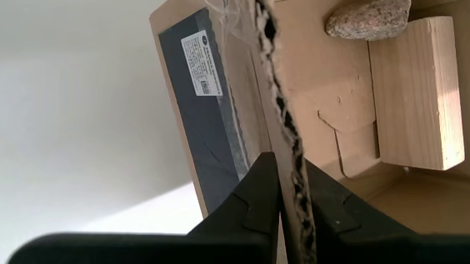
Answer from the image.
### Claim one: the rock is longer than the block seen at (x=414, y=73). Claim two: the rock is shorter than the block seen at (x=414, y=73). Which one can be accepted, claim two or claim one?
claim two

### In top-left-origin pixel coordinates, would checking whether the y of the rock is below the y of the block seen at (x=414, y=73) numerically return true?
yes

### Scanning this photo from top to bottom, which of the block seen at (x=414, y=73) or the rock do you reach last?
the block

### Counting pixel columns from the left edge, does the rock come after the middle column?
yes

